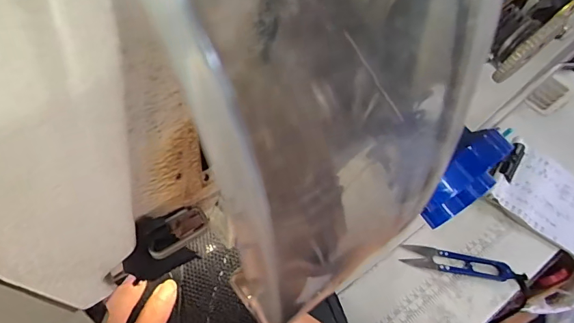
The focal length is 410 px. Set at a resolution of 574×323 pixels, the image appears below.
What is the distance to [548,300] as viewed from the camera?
0.492m

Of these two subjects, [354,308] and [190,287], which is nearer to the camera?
[190,287]

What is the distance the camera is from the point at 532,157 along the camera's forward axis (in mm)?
534

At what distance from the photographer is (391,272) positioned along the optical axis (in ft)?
1.494

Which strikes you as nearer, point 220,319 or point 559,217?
point 220,319

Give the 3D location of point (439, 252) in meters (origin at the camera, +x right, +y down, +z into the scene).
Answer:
(0.176, 0.105, 0.471)

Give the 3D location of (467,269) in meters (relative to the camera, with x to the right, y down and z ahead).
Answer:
(0.202, 0.120, 0.458)

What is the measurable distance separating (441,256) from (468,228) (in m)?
0.053

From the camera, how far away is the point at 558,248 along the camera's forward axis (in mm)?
480

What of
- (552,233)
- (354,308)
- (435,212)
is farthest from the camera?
(552,233)

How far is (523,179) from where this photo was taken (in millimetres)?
522

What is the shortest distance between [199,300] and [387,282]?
0.862ft

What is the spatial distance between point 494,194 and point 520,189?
45 mm

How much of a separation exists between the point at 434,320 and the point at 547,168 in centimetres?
26.0

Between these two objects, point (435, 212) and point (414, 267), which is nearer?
point (435, 212)

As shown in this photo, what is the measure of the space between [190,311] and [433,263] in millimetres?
314

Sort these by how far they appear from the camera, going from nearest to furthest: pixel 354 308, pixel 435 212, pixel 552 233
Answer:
1. pixel 435 212
2. pixel 354 308
3. pixel 552 233

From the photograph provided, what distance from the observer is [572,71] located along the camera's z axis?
2.248 ft

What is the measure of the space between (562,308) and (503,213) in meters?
0.123

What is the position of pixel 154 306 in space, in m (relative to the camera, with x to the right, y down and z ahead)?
(-0.073, 0.080, 0.226)

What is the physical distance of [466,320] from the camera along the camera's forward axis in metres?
0.434

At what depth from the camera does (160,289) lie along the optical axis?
0.782 feet

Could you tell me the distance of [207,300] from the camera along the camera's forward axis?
24.8 cm
